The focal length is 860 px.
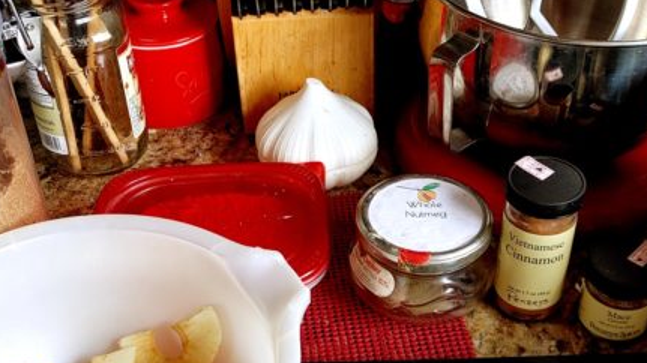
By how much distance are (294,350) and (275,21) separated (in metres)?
0.40

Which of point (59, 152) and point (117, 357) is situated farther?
point (59, 152)

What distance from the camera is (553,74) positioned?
669 millimetres

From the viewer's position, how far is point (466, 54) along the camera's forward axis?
685 mm

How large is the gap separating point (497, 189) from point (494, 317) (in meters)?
0.13

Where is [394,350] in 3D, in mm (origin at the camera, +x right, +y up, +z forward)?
(57, -137, 689)

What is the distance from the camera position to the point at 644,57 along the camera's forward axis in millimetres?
649

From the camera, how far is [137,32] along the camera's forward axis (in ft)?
2.88

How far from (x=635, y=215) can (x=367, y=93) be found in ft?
1.00

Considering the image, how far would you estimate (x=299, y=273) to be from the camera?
0.73 meters

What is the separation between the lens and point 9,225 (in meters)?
0.69

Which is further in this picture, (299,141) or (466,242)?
(299,141)

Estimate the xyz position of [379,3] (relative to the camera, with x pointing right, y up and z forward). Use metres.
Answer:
(0.06, 0.18, 0.88)

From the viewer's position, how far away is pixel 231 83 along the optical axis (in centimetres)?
99

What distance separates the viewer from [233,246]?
0.61 m

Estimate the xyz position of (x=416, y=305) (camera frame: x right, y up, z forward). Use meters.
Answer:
(0.08, -0.10, 0.70)

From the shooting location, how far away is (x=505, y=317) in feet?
2.36

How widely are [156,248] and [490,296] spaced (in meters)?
0.29

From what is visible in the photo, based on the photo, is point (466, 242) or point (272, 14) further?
point (272, 14)

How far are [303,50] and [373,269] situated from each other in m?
0.27

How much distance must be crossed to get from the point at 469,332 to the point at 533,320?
0.19 feet
